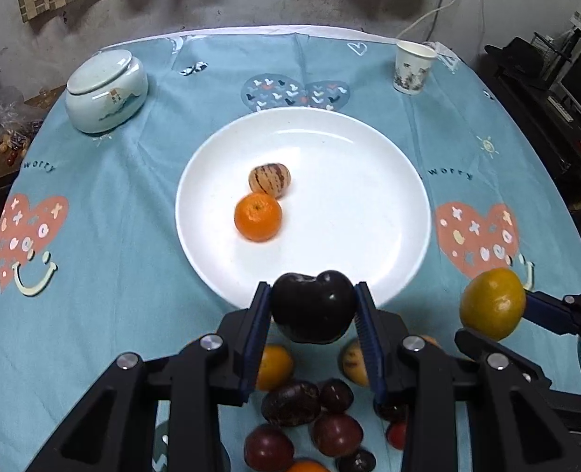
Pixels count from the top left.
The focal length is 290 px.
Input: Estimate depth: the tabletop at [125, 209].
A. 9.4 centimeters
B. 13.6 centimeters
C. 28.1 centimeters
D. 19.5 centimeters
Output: C
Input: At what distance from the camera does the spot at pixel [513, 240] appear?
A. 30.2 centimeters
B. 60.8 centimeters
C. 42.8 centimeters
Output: A
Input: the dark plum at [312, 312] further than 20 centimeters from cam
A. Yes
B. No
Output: B
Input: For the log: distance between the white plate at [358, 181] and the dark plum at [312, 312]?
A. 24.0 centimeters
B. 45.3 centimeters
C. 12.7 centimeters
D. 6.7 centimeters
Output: A
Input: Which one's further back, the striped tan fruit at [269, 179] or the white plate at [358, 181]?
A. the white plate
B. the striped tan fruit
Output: A
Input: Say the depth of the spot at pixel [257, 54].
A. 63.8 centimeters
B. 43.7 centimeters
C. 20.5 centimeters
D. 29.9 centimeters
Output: B
